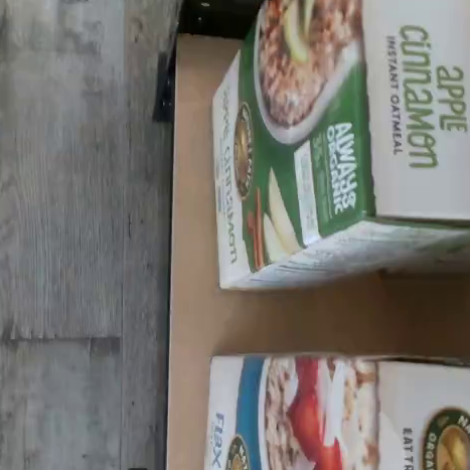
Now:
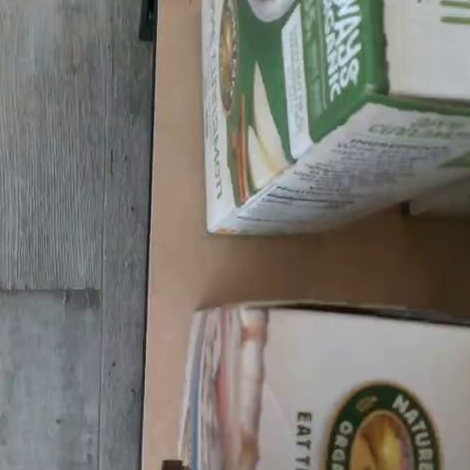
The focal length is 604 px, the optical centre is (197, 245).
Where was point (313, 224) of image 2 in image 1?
[310, 284]
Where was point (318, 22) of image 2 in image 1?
[324, 158]
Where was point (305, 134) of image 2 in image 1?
[315, 231]
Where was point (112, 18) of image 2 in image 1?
[128, 102]
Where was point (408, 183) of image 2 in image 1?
[387, 260]
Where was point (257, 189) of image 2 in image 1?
[271, 261]
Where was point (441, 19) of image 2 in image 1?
[409, 165]
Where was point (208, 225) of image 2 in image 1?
[221, 283]
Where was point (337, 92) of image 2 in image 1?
[340, 209]
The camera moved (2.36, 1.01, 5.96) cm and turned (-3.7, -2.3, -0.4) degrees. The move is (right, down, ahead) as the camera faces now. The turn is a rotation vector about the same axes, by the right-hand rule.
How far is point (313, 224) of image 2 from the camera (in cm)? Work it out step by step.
Match in image 1: (310, 284)
Lens distortion: small
With the camera's turn undone = (310, 284) rotated by (3.7, 2.3, 0.4) degrees = (335, 246)
Parallax in x = 335 - 313 = 22 px
Pixels from centre = 335 - 197 = 138 px
Depth = (focal length · move right - pixels from centre · move ahead) / parallax = (604 · 2.36 - 138 · 5.96) / 22 = (1425.44 - 822.48) / 22 = 602.96 / 22 = 27.4 cm
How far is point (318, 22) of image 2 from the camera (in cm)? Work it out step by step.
Match in image 1: (324, 158)
Lens distortion: small
With the camera's turn undone = (324, 158) rotated by (3.7, 2.3, 0.4) degrees = (352, 118)
Parallax in y = 118 - 22 = 96 px
Pixels from centre = 118 - 245 = -127 px
Depth = (focal length · move down - pixels from centre · move ahead) / parallax = (604 · 1.01 - (-127) · 5.96) / 96 = (610.04 - (-756.92)) / 96 = 1366.96 / 96 = 14.2 cm
